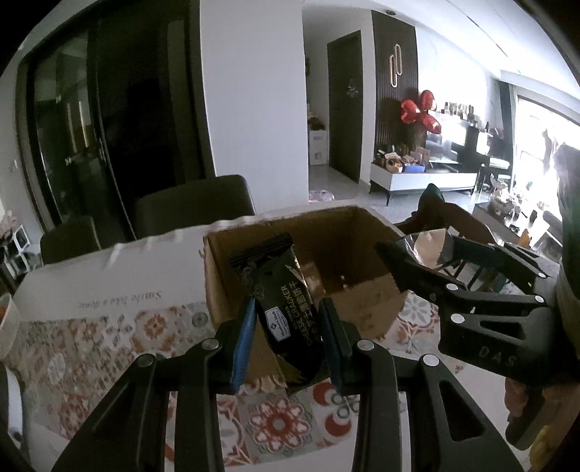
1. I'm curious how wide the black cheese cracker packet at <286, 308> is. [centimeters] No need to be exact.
3
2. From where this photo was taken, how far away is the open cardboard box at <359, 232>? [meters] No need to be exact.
0.34
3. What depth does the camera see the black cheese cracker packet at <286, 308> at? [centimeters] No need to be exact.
12
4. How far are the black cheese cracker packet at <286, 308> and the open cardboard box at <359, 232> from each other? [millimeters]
257
